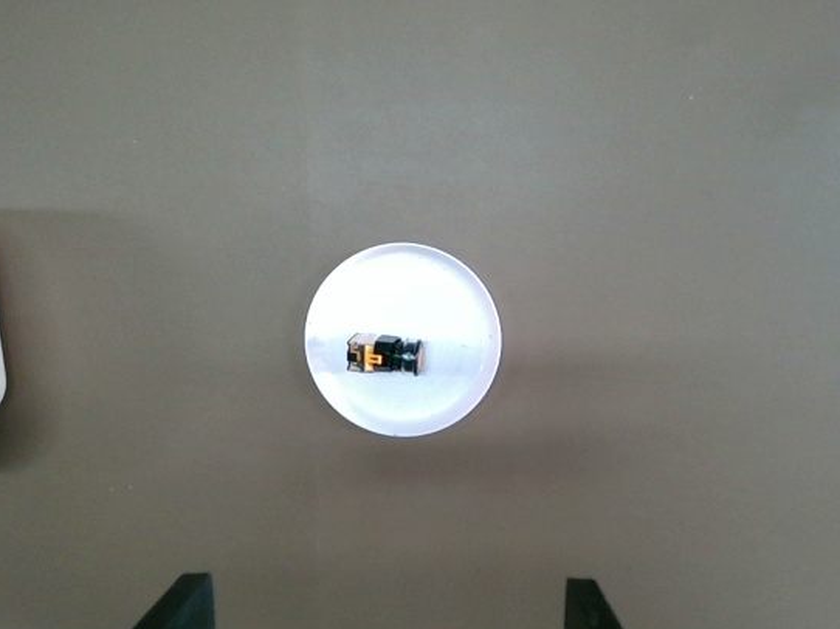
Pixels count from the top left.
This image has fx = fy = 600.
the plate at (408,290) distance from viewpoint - 57.2 centimeters
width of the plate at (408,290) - 18.6 centimeters
